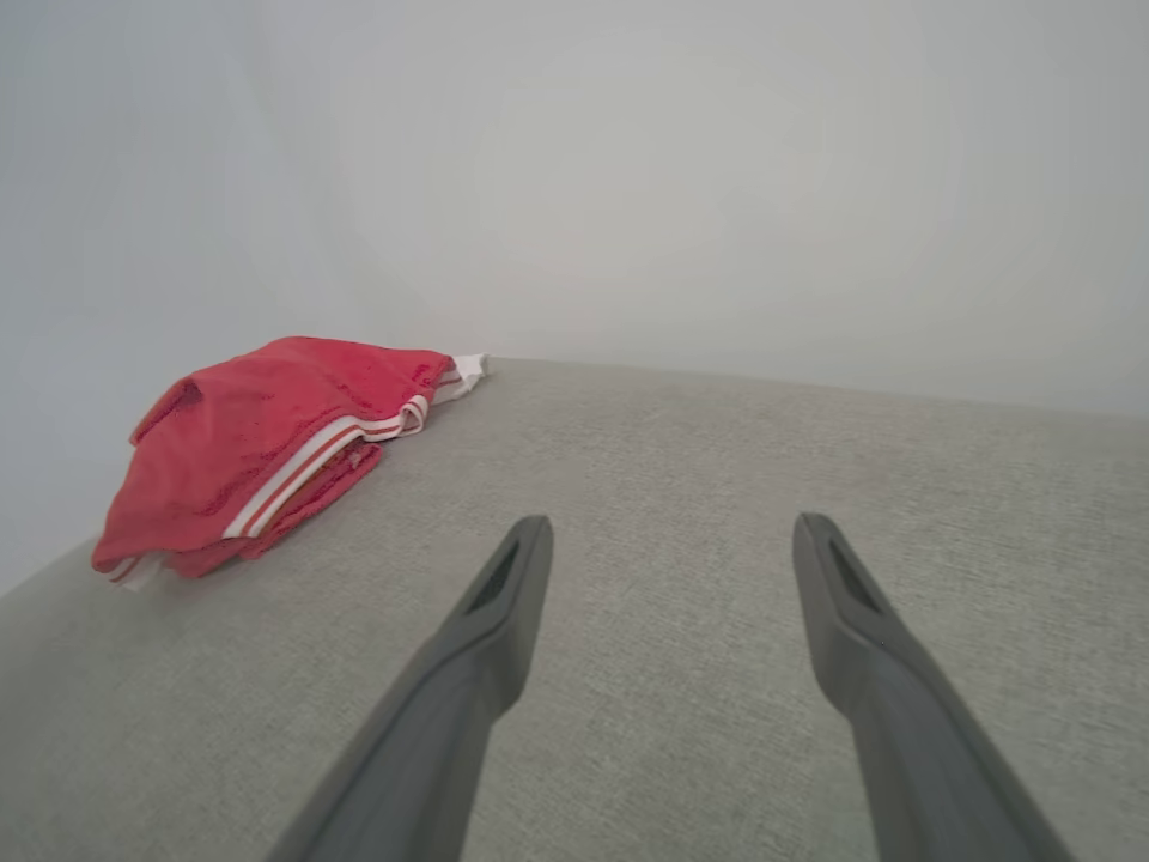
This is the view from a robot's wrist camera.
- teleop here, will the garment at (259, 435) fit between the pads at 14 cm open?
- Yes.
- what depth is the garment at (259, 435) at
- 32.9 cm.
